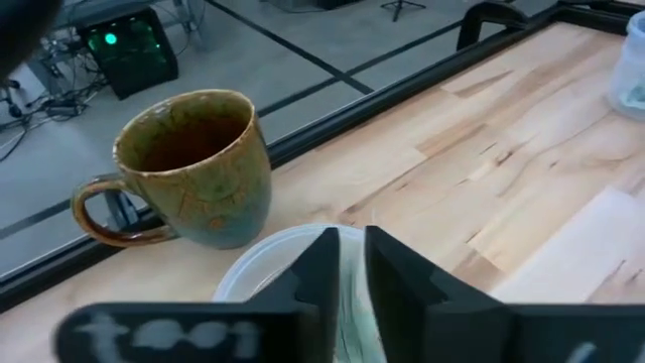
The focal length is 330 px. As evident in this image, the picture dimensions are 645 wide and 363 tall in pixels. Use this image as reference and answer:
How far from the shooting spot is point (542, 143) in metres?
0.345

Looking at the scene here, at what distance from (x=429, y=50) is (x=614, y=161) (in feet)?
7.625

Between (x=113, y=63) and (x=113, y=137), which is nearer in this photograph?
(x=113, y=137)

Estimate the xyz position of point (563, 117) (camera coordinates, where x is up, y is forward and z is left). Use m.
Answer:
(0.078, 0.372, -0.275)

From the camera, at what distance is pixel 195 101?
0.262 meters

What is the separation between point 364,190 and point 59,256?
28.3cm

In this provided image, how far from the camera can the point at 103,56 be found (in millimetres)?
2274

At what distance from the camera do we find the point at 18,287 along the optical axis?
0.270 m

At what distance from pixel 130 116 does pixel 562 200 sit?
2.537 meters

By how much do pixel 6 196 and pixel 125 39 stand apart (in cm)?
124.6

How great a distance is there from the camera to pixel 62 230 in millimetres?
1602

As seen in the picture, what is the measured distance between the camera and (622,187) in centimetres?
29.5

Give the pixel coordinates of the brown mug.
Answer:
(191, 165)

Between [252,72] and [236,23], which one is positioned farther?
[236,23]

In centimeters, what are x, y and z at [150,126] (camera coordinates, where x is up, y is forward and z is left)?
(4.5, 25.1, 13.5)

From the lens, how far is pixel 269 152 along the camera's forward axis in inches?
13.99

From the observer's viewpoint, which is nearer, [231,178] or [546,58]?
[231,178]

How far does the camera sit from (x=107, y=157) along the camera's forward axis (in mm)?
1945
